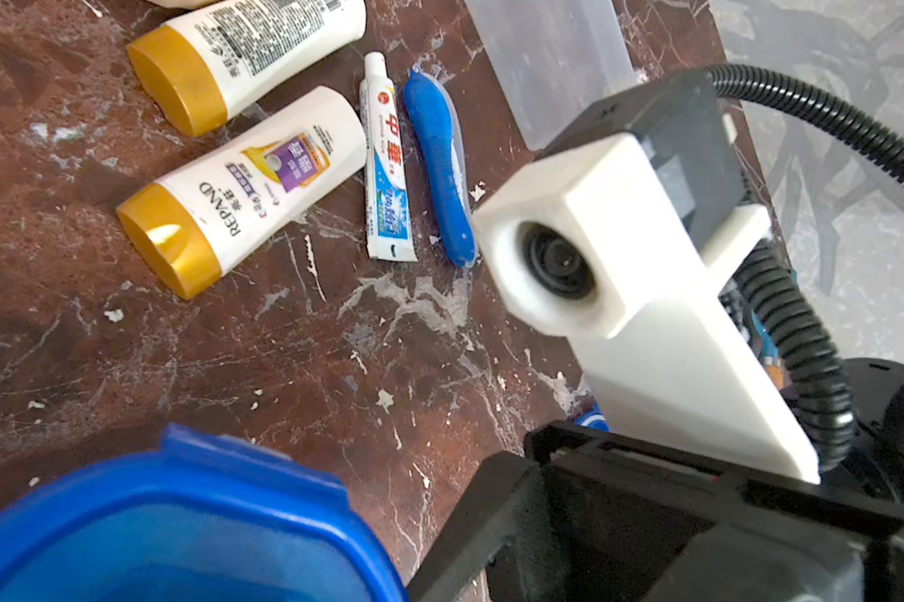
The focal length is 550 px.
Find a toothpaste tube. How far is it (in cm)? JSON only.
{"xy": [388, 230], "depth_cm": 29.1}
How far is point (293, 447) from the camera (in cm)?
25.2
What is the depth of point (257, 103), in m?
0.270
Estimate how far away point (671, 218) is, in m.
0.098
